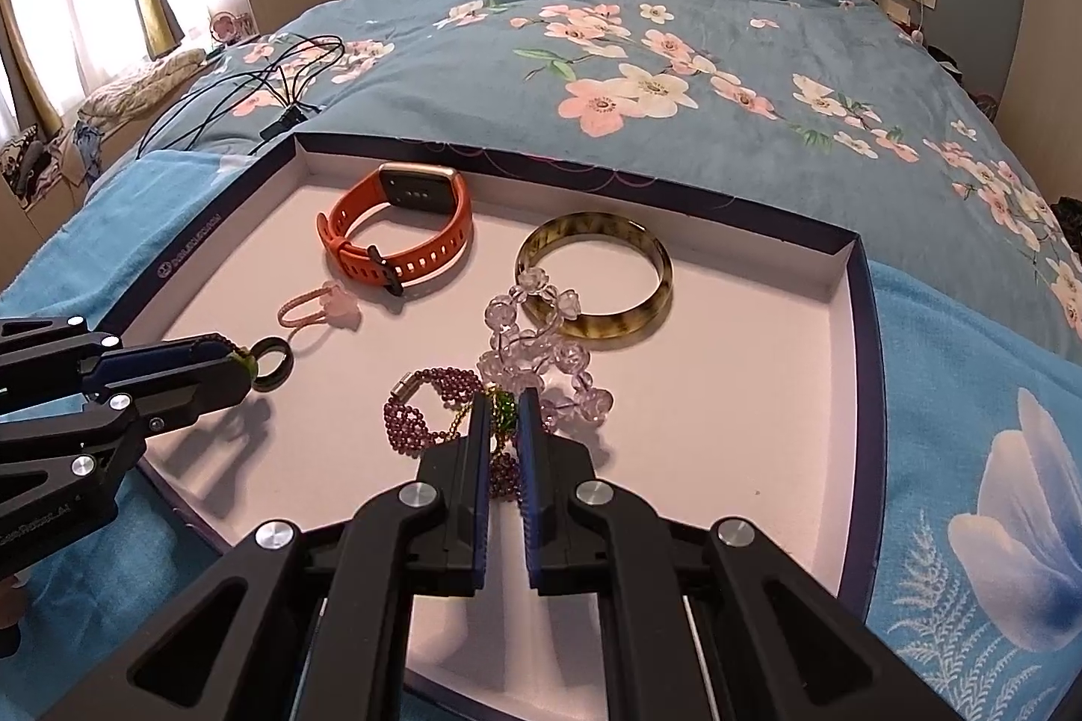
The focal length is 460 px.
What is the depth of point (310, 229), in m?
0.224
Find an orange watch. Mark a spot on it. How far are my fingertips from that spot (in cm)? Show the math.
Where the fingertips would meet: at (504, 420), depth ≈ 12.9 cm
Orange watch: at (404, 186), depth ≈ 20.9 cm
Forward = object depth − fingertip depth = 20.9 − 12.9 = 8.0 cm
Right of the fingertips ≈ -4.6 cm
Down from the fingertips ≈ -8.7 cm
Straight-line distance = √(forward² + right² + down²) = √(8.0² + (-4.6)² + (-8.7)²) = 12.7 cm
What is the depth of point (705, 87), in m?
0.426
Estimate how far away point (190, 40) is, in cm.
173.9
